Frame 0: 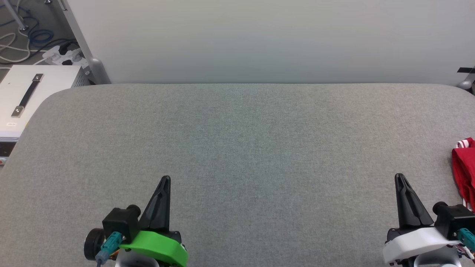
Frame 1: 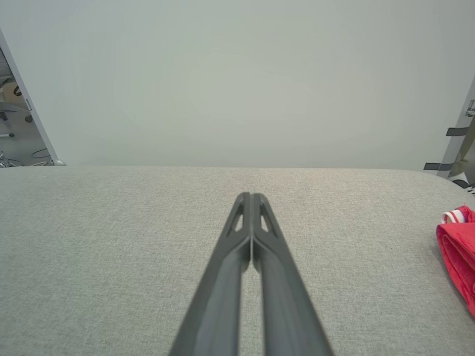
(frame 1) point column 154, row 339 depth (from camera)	0.205 m.
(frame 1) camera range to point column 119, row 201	0.381 m.
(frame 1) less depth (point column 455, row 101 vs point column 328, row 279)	Point column 328, row 279.
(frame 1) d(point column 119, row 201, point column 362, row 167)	0.579 m.
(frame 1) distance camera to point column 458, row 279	0.227 m.
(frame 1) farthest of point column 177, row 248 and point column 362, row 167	Point column 362, row 167.
